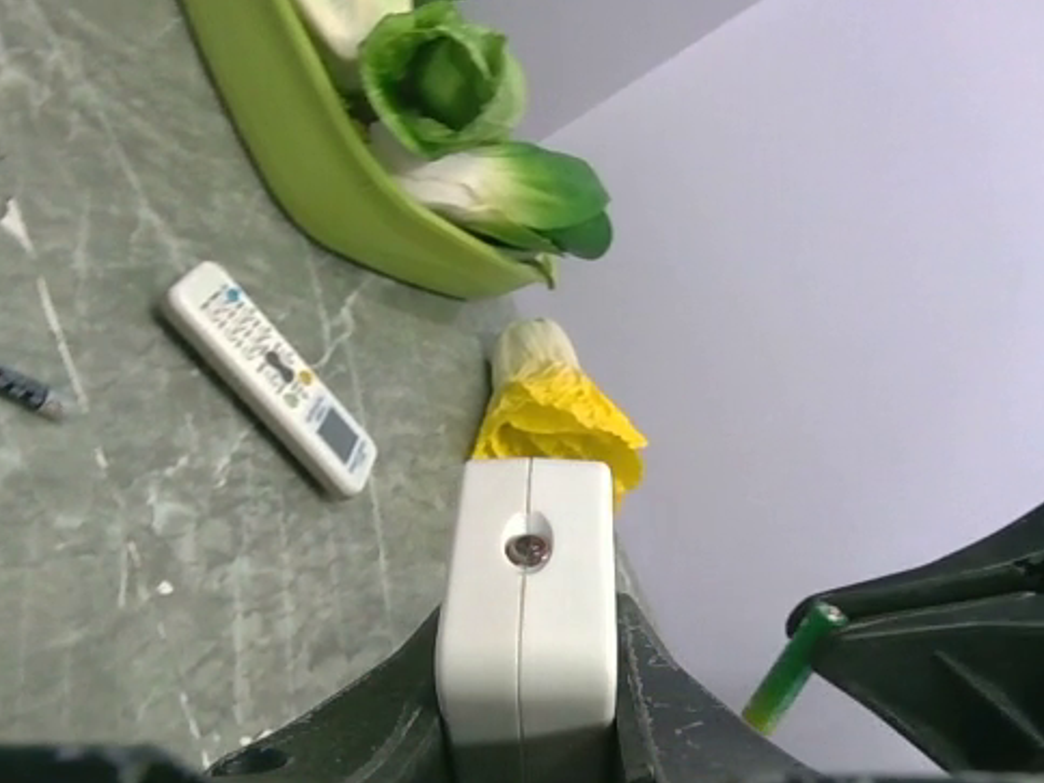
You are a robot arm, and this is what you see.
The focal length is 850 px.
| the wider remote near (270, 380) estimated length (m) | 0.130 |
